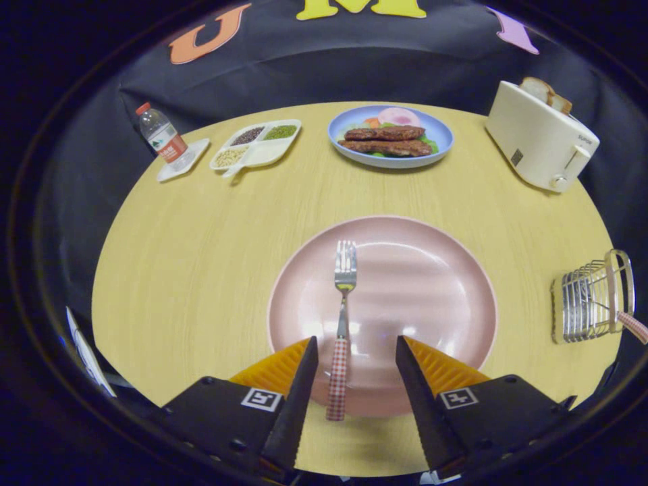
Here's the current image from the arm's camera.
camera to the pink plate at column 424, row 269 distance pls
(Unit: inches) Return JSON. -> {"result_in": 7.4}
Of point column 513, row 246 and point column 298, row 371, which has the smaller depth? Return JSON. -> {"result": "point column 298, row 371"}
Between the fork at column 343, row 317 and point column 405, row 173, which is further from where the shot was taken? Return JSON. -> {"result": "point column 405, row 173"}
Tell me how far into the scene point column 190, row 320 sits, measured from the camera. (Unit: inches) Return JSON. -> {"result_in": 8.0}
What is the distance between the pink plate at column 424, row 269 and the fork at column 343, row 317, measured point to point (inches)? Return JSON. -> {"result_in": 3.6}
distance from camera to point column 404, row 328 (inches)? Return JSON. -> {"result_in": 6.4}
